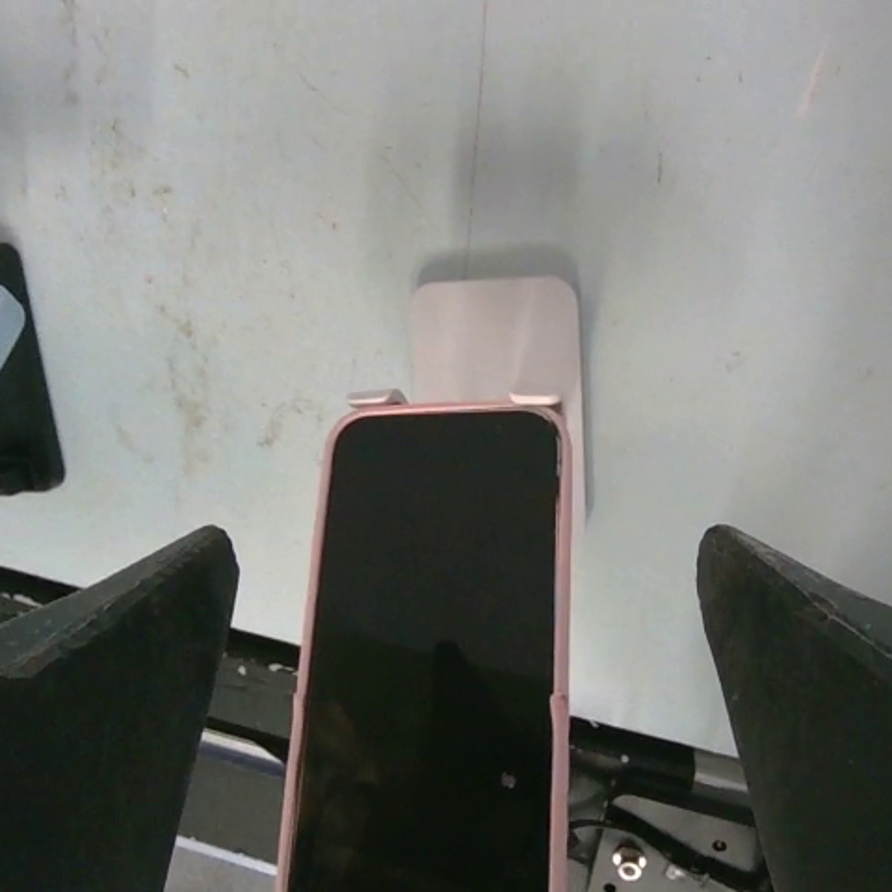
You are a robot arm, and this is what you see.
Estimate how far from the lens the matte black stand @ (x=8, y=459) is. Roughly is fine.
Somewhere near 0.37 metres.
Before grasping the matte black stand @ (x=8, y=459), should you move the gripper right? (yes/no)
No
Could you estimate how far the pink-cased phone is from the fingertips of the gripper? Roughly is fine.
About 0.10 metres.
